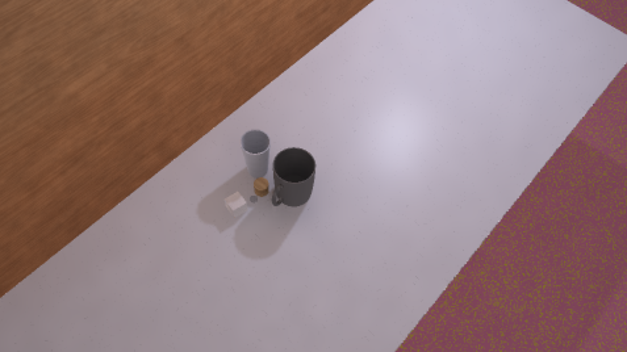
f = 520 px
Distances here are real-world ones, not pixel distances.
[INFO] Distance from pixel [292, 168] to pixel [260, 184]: 8.2 cm
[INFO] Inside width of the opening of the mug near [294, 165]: 8.6 cm
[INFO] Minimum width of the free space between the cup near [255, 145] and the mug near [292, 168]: 2.3 cm
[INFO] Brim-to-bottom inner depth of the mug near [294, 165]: 10.3 cm
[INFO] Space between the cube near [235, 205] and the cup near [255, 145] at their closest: 6.2 cm
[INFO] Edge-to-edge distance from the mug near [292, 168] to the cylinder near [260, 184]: 1.3 cm
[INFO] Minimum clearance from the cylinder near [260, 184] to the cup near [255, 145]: 1.5 cm
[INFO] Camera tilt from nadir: 32 degrees
